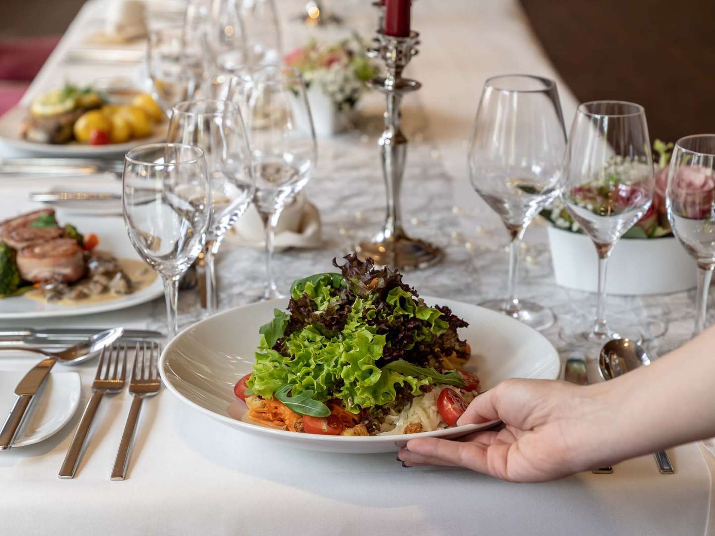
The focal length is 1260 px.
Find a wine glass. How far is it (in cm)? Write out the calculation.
Location: (518, 167)
Edge pixels: (518, 74), (518, 318)
Apparent size = 318 − 74 = 244 px
Physical size ≈ 21.2 cm
Depth = focal length × physical size ÷ apparent size = 1260 × 21.2 ÷ 244 = 109.5 cm
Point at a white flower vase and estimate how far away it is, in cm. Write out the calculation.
Location: (622, 265)
Edge pixels: (551, 258), (695, 272)
Apparent size = √((695 − 551)² + (272 − 258)²) = 145 px
Physical size ≈ 13.6 cm
Depth = focal length × physical size ÷ apparent size = 1260 × 13.6 ÷ 145 = 118.2 cm
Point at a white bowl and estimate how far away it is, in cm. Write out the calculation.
Location: (236, 345)
Edge pixels: (162, 376), (559, 362)
Apparent size = √((559 − 162)² + (376 − 362)²) = 397 px
Physical size ≈ 30.9 cm
Depth = focal length × physical size ÷ apparent size = 1260 × 30.9 ÷ 397 = 98.1 cm
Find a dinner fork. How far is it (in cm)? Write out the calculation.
Location: (99, 390)
Edge pixels: (63, 477), (123, 344)
Apparent size = √((123 − 63)² + (477 − 344)²) = 146 px
Physical size ≈ 11.3 cm
Depth = focal length × physical size ÷ apparent size = 1260 × 11.3 ÷ 146 = 97.5 cm
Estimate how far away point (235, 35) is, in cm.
161.8
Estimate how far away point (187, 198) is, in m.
0.973
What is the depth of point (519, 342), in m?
0.993
